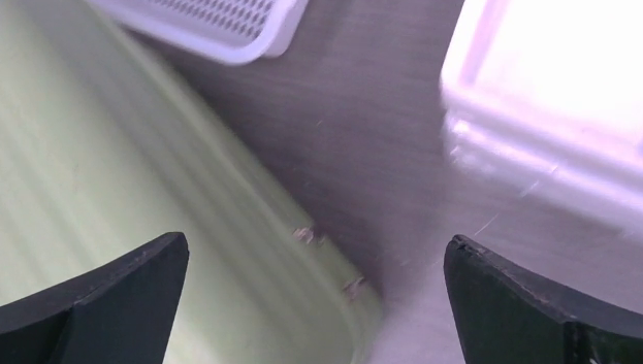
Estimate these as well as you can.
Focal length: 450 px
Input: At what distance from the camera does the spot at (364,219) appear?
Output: 445 mm
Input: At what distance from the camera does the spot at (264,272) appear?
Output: 251 mm
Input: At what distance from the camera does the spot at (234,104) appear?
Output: 498 mm
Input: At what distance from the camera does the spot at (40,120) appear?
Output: 256 mm
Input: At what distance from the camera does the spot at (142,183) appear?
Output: 241 mm
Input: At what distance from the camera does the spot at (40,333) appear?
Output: 72 mm
